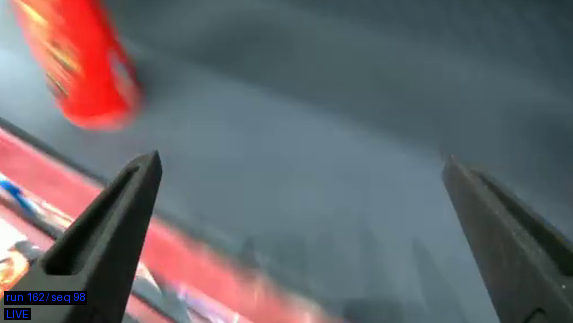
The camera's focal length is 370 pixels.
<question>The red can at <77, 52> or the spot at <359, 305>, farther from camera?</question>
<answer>The red can at <77, 52></answer>
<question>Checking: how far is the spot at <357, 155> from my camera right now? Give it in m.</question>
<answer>0.296 meters</answer>
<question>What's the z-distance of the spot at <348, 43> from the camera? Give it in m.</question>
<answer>0.397 meters</answer>
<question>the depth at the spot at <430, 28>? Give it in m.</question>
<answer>0.399 meters</answer>
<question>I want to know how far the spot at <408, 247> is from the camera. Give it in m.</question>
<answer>0.241 meters</answer>
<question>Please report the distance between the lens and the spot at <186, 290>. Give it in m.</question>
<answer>0.237 meters</answer>
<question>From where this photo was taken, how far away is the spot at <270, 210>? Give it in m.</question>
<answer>0.260 meters</answer>
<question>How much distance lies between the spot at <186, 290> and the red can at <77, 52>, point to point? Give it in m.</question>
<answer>0.180 meters</answer>
